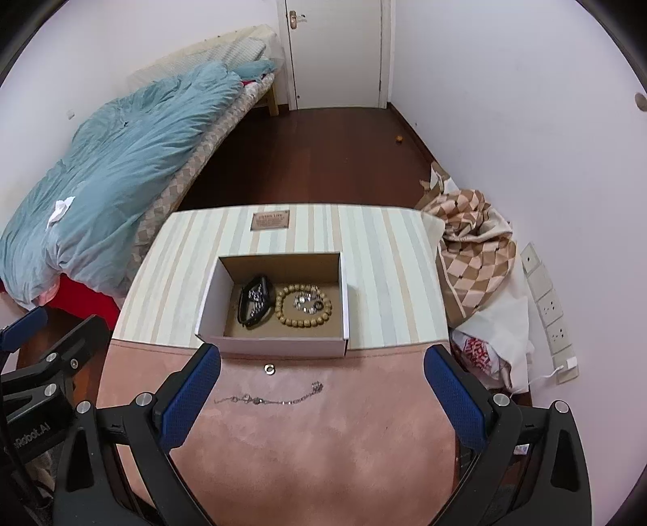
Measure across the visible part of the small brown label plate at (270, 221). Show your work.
True size ≈ 7.4 cm
Edge pixels: (251, 222), (289, 219)
Size in the image = sqrt((289 - 251)^2 + (222 - 219)^2) = 38 px
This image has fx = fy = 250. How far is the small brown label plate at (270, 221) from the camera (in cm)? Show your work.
Depth = focal length * true size / size in the image = 250 * 7.4 / 38 = 48.7 cm
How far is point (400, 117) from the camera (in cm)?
167.4
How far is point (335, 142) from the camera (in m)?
1.51
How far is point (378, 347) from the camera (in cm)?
31.7
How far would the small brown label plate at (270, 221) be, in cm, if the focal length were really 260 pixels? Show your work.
Depth = focal length * true size / size in the image = 260 * 7.4 / 38 = 50.6 cm
